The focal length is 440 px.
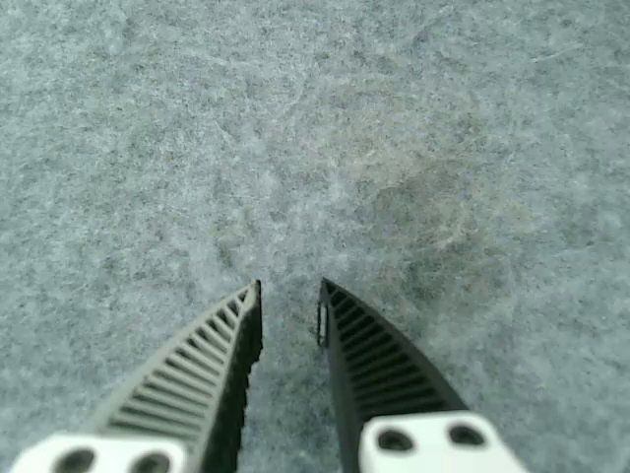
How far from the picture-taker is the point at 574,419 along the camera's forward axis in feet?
0.535

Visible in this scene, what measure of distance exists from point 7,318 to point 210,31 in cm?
15.5

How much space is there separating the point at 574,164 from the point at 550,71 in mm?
50

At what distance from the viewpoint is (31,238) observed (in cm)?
18.1

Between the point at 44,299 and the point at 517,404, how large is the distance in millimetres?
183

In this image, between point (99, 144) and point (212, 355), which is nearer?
point (212, 355)

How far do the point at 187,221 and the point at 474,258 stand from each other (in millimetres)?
119

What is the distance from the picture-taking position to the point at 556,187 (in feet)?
0.634

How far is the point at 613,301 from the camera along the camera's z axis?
175mm

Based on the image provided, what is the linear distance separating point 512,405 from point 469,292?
0.044 meters

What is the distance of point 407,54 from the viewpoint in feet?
0.703

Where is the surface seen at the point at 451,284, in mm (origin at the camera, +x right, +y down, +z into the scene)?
(55, 18, 180)

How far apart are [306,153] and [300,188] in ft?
0.063

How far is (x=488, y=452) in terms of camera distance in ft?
0.242

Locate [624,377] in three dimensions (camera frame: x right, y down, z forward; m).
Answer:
(0.116, 0.051, 0.165)

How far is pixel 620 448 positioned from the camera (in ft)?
0.516

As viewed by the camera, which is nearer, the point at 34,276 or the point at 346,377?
the point at 346,377

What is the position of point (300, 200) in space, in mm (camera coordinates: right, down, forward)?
(-6, -17, 187)

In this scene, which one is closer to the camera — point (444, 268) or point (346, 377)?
point (346, 377)

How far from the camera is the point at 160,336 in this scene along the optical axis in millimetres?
169

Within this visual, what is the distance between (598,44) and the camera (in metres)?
0.221
